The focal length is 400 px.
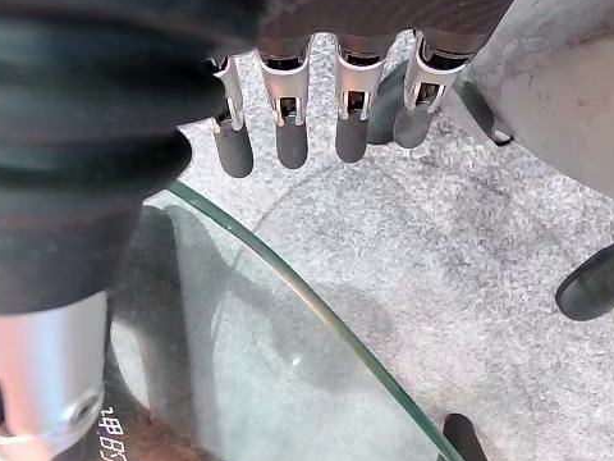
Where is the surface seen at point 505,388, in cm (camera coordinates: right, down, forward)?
(32.1, 25.6, 64.1)

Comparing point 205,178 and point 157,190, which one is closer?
point 157,190

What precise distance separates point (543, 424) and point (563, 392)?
0.07 m

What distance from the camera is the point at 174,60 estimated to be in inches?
1.91

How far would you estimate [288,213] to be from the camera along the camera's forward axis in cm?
62.7

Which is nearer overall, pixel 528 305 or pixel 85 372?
pixel 85 372

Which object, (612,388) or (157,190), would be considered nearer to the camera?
(157,190)

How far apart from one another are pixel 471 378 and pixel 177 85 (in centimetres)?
71.3

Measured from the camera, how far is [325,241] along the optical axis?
0.63 metres

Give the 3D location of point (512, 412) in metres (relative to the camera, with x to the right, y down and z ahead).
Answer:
(0.339, 0.302, 0.654)

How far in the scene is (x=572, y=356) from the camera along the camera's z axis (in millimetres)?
595

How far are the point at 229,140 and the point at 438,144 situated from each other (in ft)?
1.49

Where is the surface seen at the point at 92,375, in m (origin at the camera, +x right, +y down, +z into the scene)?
(-0.031, 0.021, 0.059)

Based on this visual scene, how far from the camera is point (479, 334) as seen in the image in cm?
61.9

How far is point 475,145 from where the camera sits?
53.0cm

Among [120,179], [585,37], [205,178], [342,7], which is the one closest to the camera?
[120,179]

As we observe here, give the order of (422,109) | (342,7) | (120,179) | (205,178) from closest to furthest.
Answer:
(120,179)
(342,7)
(422,109)
(205,178)

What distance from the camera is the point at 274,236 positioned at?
649 mm

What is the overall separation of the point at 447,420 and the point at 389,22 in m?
0.75

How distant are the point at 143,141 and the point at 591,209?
0.61 metres

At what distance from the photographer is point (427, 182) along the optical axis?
1.833ft

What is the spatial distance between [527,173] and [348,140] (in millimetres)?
466

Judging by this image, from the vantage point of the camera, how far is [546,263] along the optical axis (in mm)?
558
